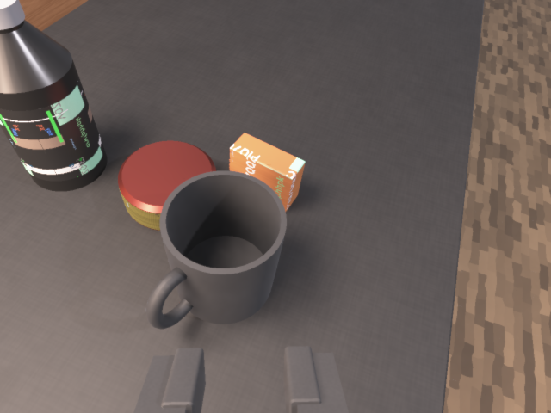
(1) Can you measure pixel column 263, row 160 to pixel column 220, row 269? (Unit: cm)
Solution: Roughly 13.6 cm
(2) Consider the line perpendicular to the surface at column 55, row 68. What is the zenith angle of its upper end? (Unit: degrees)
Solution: Roughly 55°
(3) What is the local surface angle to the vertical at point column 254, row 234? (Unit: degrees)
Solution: Roughly 1°
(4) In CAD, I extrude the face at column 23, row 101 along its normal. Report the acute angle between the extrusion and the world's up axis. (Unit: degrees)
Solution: Roughly 90°
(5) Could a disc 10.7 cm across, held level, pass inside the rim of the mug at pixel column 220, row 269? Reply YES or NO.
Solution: NO
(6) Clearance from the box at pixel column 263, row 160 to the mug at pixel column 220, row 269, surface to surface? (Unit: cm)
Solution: Roughly 4.6 cm
